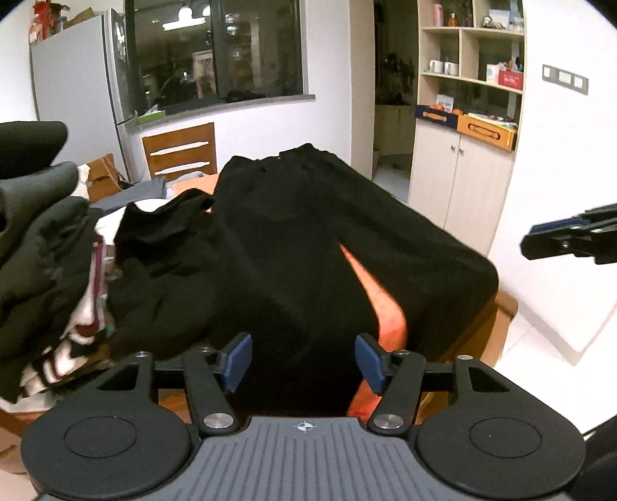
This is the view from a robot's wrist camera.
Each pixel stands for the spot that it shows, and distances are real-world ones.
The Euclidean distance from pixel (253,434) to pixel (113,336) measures 0.281 metres.
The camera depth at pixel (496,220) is 1.340 metres.
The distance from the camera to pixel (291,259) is 0.479 metres.
